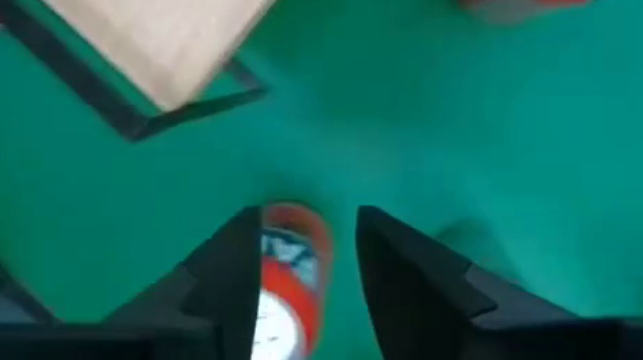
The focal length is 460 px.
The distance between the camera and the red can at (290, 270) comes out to 23.3 centimeters.
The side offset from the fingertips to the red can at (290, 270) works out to 0.3 centimeters left.
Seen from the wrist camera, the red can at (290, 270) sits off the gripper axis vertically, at 8.3 centimeters down.
